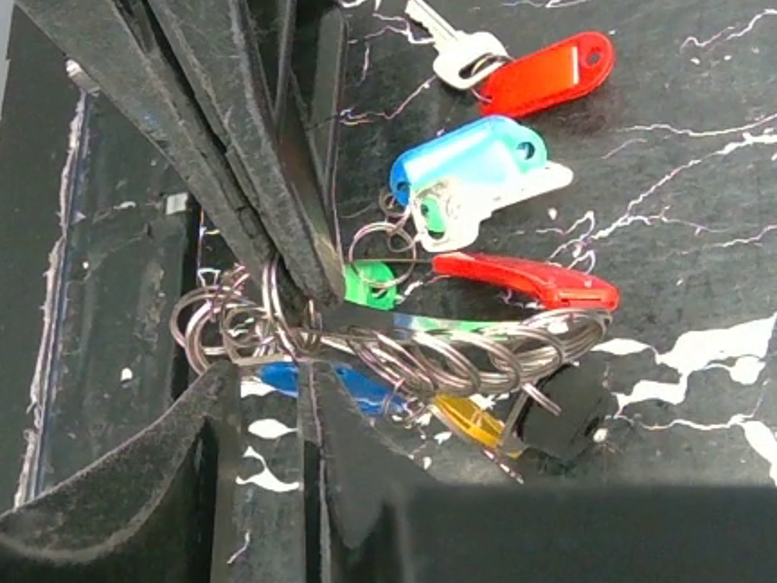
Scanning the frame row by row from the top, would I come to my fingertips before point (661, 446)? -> Yes.
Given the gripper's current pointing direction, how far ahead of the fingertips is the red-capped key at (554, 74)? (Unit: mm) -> Around 134 mm.
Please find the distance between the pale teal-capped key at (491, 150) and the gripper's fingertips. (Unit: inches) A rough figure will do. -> Around 5 in.
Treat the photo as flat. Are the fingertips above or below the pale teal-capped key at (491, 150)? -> Below.
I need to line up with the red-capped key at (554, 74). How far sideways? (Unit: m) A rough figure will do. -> Right: 0.09 m.
